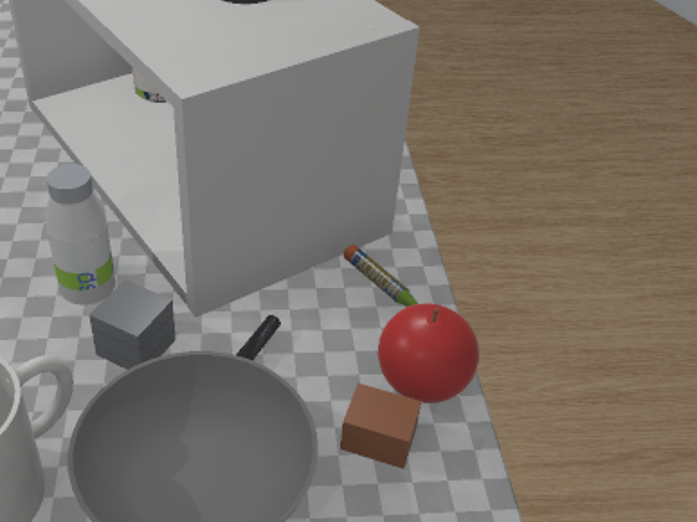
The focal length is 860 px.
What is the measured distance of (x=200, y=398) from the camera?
0.560 m

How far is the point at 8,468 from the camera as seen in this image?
0.460 m

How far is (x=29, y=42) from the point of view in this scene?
2.562 ft

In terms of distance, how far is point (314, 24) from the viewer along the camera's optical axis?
0.595 metres

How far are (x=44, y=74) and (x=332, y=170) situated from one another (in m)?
0.352

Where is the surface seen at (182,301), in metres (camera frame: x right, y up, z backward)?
(-0.126, -0.031, -0.647)

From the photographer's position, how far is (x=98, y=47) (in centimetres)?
82.8

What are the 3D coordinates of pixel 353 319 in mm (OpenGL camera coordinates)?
(4, -43, -646)

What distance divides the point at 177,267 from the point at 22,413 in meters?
0.212

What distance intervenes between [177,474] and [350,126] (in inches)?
10.48

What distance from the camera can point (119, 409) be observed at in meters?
0.537

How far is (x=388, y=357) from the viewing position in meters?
0.566

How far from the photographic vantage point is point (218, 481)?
0.528 metres

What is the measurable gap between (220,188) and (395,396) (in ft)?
0.587
